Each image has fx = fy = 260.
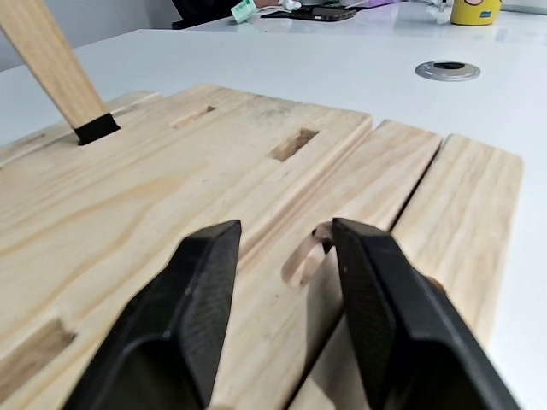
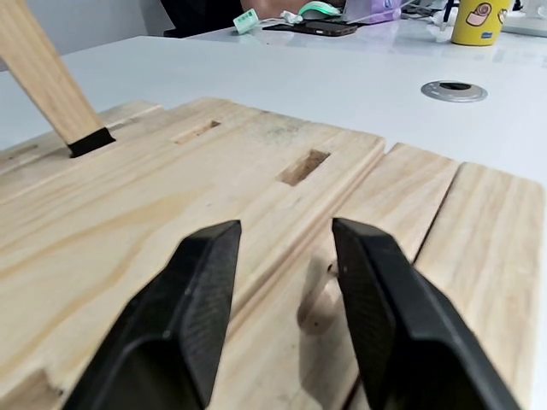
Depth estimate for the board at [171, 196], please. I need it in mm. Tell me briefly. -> Approximately 130 millimetres.
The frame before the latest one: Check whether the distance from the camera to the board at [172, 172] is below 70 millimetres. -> no
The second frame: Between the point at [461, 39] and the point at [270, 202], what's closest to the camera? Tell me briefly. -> It's the point at [270, 202].
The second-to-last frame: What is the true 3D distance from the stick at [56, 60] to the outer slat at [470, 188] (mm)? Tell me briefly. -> They're about 242 millimetres apart.
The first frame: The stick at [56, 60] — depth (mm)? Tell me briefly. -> About 157 millimetres from the camera.
